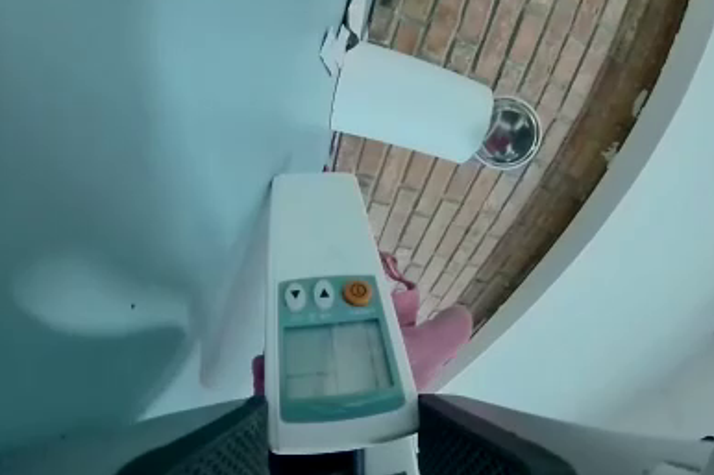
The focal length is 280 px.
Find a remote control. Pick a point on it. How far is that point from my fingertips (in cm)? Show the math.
Where the fingertips would meet: pixel (361, 389), depth ≈ 11.0 cm
Remote control: pixel (332, 316), depth ≈ 9.9 cm
Forward = object depth − fingertip depth = 9.9 − 11.0 = -1.1 cm
Right of the fingertips ≈ -1.2 cm
Down from the fingertips ≈ -3.4 cm
Straight-line distance = √(forward² + right² + down²) = √((-1.1)² + (-1.2)² + (-3.4)²) = 3.8 cm
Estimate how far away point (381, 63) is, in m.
0.32
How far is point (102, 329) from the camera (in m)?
0.06
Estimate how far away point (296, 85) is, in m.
0.18
